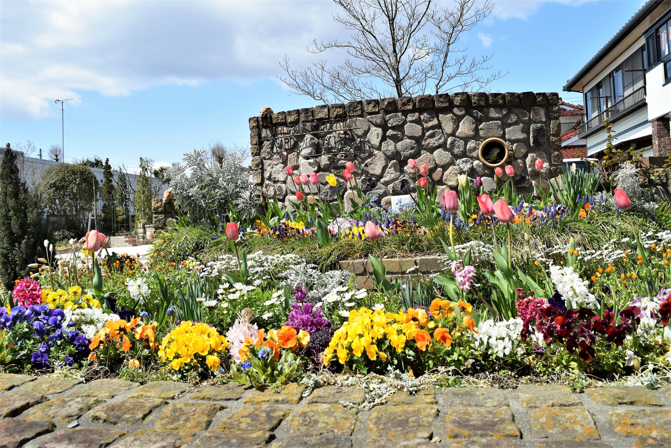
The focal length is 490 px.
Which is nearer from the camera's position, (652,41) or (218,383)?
(218,383)

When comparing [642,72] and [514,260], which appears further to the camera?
[642,72]

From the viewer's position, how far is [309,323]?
2.87m

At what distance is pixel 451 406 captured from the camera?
2.07m

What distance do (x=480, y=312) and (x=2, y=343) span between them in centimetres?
298

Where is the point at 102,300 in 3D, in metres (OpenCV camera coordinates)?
(-1.67, 0.55, 3.49)

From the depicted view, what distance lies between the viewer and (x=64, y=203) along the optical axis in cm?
1822

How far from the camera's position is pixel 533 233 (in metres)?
4.51

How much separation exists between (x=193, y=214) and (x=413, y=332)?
204 inches

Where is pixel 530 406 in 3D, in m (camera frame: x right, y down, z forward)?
(0.81, 0.76, 2.02)

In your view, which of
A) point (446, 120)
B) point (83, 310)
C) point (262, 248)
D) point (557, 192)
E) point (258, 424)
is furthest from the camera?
point (446, 120)

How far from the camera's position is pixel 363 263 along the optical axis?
4383 millimetres

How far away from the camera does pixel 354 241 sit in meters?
4.71

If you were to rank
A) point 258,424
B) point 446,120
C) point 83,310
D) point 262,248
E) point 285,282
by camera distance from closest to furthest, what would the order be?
point 258,424
point 83,310
point 285,282
point 262,248
point 446,120

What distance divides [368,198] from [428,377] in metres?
4.86

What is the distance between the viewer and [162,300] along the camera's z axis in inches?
135

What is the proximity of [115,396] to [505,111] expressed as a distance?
6.72 metres

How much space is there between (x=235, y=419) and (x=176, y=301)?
5.09 ft

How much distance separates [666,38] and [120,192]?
20.7 meters

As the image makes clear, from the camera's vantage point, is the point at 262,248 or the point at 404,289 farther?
the point at 262,248

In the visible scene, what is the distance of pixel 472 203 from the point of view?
5328mm

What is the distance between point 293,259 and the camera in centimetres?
448

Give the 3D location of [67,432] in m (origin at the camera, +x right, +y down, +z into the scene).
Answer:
(-1.13, 0.88, 2.06)
